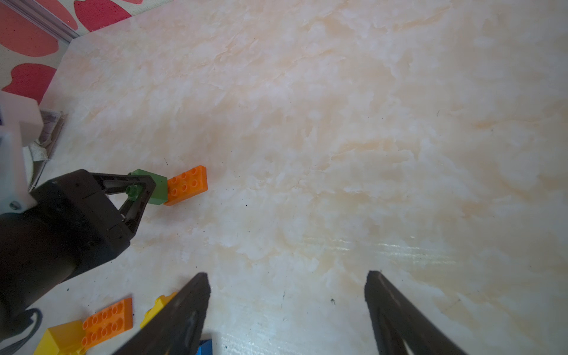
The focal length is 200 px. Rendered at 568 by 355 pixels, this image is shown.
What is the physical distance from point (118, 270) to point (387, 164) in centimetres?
35.8

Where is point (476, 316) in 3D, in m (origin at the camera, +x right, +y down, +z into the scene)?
(0.139, 0.098, 0.144)

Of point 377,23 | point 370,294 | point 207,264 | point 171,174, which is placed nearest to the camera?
point 370,294

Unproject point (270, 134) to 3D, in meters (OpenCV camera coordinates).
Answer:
(-0.019, -0.044, 0.252)

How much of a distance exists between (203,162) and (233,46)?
0.192 m

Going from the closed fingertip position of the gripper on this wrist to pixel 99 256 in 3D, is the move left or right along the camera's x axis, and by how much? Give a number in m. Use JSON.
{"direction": "left", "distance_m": 0.129}

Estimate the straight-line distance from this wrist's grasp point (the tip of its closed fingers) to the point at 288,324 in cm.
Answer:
11.9

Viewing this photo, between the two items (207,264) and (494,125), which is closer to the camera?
(494,125)

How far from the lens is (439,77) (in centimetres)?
20.4

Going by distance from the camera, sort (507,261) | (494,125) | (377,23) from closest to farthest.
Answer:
1. (507,261)
2. (494,125)
3. (377,23)

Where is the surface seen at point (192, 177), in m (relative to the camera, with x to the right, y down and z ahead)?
(-0.120, 0.008, 0.256)

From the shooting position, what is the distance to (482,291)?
147 millimetres

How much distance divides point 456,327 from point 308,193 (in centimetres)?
14.8

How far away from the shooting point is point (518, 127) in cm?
16.9

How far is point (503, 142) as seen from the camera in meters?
0.170

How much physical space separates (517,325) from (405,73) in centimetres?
21.7

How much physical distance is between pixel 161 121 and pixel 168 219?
0.533 ft

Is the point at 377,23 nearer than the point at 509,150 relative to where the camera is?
No

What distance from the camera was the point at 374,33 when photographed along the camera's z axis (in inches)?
9.67

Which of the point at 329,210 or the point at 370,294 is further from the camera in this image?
the point at 329,210

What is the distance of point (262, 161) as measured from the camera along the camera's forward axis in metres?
0.244

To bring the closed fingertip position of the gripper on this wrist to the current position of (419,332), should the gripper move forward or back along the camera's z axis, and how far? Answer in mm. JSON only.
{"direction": "back", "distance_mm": 32}

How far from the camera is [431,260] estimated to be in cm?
16.2

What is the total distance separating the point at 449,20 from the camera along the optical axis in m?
0.218

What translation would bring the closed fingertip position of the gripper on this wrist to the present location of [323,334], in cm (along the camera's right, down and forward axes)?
(3.3, 8.1, 7.6)

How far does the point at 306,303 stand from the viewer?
0.183 m

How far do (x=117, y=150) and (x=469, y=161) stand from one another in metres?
0.491
